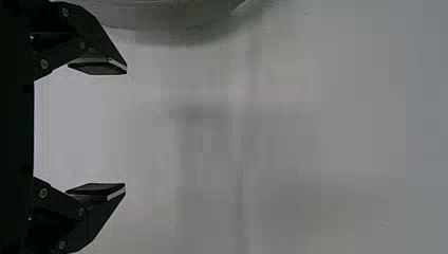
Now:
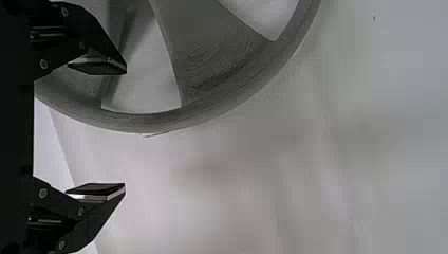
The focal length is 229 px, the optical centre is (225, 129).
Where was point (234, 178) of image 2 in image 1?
[156, 97]
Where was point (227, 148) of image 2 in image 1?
[159, 69]
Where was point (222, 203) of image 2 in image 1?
[137, 116]
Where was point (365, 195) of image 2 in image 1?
[260, 146]
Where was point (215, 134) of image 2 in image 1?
[153, 54]
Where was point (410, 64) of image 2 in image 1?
[320, 55]
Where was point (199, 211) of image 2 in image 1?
[112, 117]
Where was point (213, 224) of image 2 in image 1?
[122, 134]
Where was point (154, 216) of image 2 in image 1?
[66, 109]
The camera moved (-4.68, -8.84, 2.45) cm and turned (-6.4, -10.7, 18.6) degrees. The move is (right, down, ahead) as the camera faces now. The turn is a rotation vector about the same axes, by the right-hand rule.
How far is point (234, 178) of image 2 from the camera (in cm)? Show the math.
Match in image 1: (156, 97)
Lens distortion: small
Corrected for the turn = (156, 97) rotated by (6.4, 10.7, -18.6) degrees = (189, 89)
Shift in y = 89 - 178 = -89 px
Pixels from centre = 89 - 129 = -40 px
Depth = (focal length × move down - pixels from centre × move ahead) / shift = (229 × (-8.84) - (-40) × 2.45) / (-89) = (-2024.36 - (-98)) / (-89) = -1926.36 / (-89) = 21.6 cm
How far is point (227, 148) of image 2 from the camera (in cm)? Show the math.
Match in image 1: (159, 69)
Lens distortion: small
Corrected for the turn = (159, 69) rotated by (6.4, 10.7, -18.6) degrees = (182, 62)
Shift in y = 62 - 148 = -86 px
Pixels from centre = 62 - 129 = -67 px
Depth = (focal length × move down - pixels from centre × move ahead) / shift = (229 × (-8.84) - (-67) × 2.45) / (-86) = (-2024.36 - (-164.15)) / (-86) = -1860.21 / (-86) = 21.6 cm
